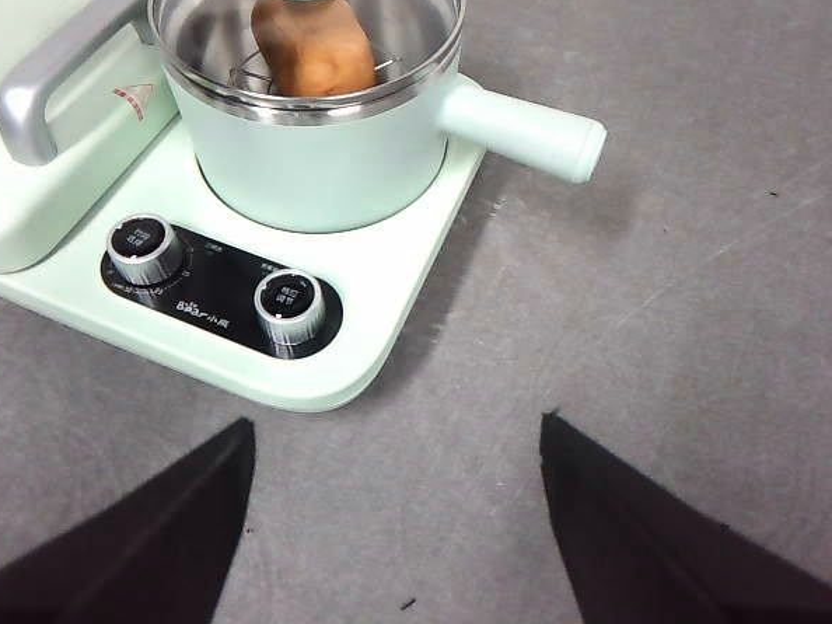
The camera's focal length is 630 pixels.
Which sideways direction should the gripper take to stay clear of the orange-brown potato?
right

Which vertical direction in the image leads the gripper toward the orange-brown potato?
up

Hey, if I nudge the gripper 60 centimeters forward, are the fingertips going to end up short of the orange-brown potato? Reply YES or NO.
NO

